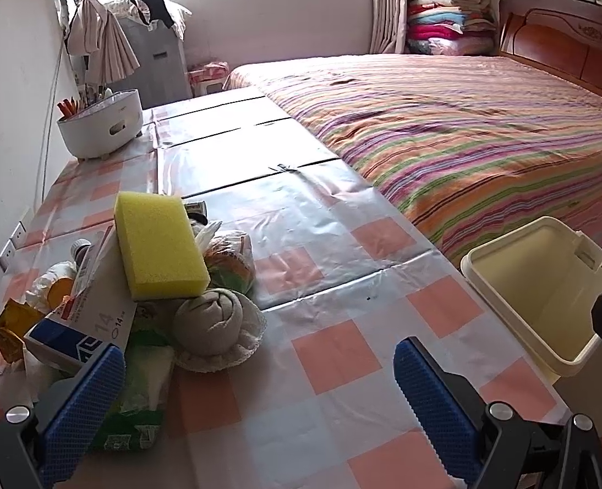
Locate the white round utensil holder with one point. It may not be in the frame, in which case answer "NOT_FOUND". Answer: (101, 124)
Give the pixel coordinates of the bin. It may not be in the frame, in which case answer "NOT_FOUND". Answer: (546, 291)
Give a pixel on the yellow sponge, and its distance along the optical axis in meters. It may not be in the frame, in which case answer "NOT_FOUND". Answer: (160, 250), 0.232 m
Between the surface at (320, 104) and the surface at (479, 359), what's closest to the camera? Answer: That's the surface at (479, 359).
In three-dimensional space, how far apart are the surface at (304, 405) and the surface at (100, 232)? Answer: approx 0.369 m
